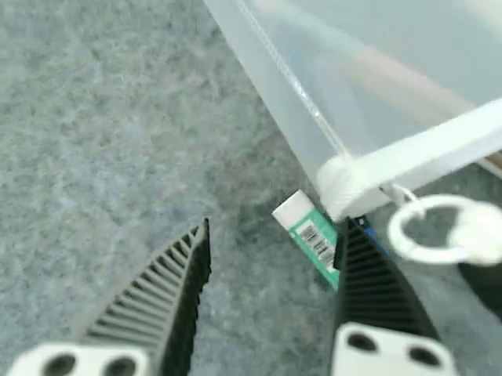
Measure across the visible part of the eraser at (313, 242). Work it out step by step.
Actual size ≈ 2.0 cm
Opposite edges: (303, 251), (333, 226)
Size in pixels = sqrt((333 - 303)^2 + (251 - 226)^2) = 39 px
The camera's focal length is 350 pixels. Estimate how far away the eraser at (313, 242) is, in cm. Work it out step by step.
Depth = focal length * actual size / size in pixels = 350 * 2.0 / 39 = 17.9 cm
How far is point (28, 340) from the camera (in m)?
0.173
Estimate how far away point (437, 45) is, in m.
0.210
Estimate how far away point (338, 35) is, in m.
0.209
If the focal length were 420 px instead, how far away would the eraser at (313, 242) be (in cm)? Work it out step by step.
Depth = focal length * actual size / size in pixels = 420 * 2.0 / 39 = 21.5 cm
